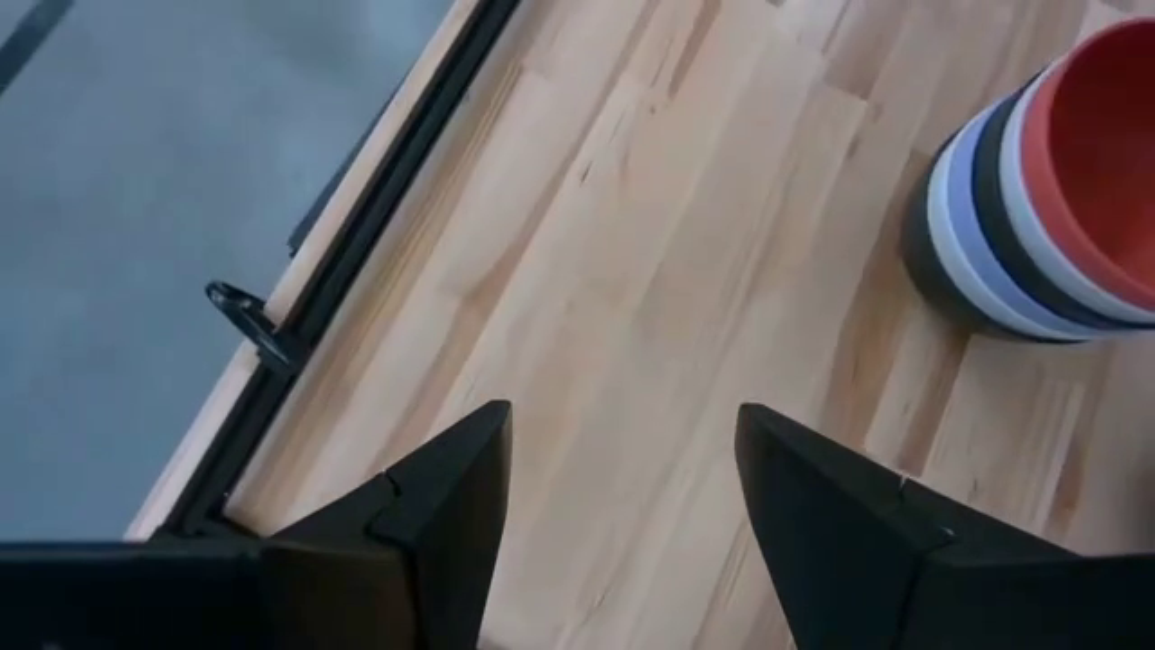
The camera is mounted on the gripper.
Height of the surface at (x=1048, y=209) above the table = 0.152 m
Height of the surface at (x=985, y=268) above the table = 0.103 m
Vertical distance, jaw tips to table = 0.290 m
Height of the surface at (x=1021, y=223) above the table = 0.136 m
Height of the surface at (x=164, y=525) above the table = 0.019 m
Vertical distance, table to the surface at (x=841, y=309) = 0.000 m
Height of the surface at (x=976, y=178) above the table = 0.117 m
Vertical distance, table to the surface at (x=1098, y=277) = 0.150 m
